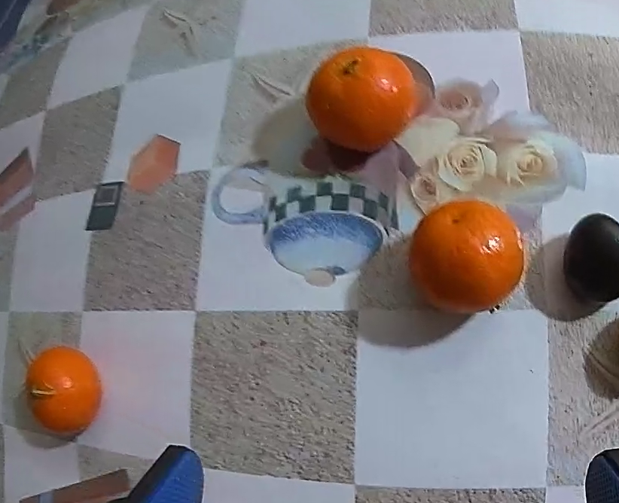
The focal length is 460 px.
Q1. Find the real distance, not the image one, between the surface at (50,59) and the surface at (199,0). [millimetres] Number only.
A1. 122

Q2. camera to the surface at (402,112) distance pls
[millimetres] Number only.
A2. 156

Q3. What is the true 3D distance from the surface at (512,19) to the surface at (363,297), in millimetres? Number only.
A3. 140

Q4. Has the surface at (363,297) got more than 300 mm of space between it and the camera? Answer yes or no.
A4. no

